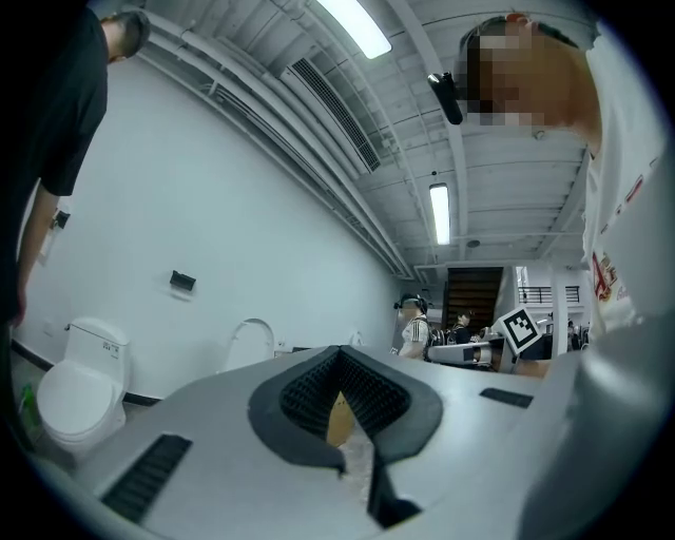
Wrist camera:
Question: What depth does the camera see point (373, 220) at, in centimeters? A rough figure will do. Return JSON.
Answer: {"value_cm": 207}

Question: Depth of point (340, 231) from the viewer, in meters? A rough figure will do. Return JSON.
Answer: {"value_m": 2.24}

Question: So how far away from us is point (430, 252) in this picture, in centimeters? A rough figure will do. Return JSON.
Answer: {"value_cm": 294}

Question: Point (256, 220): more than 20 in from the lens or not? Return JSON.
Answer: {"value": true}

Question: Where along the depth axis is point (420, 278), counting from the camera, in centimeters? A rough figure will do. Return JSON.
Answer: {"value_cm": 378}

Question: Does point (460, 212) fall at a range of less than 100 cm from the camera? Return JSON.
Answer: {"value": false}

